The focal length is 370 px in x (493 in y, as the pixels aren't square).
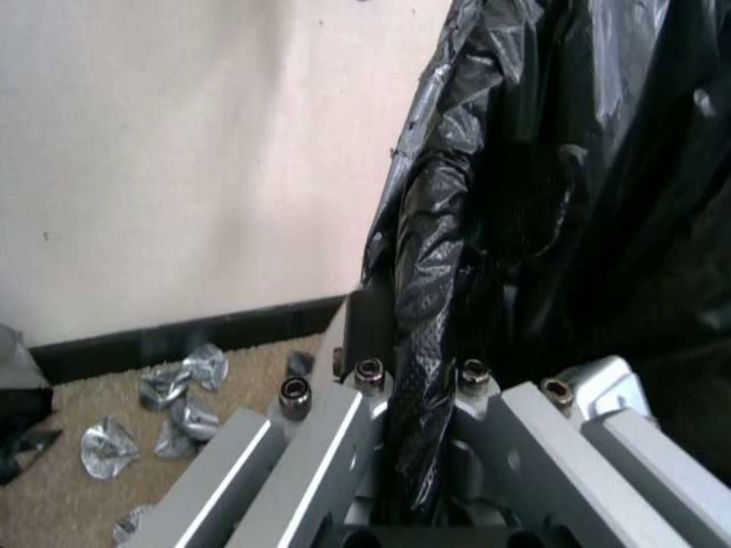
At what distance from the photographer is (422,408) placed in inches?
3.87

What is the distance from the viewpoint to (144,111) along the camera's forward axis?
13.66 inches

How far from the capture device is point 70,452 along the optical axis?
0.414 meters

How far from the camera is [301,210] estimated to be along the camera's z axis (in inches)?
18.24

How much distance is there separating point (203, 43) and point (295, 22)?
0.279 feet

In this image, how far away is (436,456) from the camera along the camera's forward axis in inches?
3.80

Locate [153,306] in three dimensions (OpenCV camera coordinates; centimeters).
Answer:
(-26.2, 2.6, 45.8)

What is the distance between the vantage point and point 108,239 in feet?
1.298

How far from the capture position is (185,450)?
442 millimetres

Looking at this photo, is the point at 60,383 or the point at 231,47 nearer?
the point at 231,47

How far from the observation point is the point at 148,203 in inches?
15.47

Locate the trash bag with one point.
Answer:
(572, 189)

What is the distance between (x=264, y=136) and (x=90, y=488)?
1.117ft

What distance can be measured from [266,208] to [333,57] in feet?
0.500

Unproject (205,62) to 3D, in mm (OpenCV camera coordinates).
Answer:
(-149, -151, 344)

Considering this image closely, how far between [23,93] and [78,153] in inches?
1.94

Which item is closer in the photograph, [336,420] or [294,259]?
[336,420]
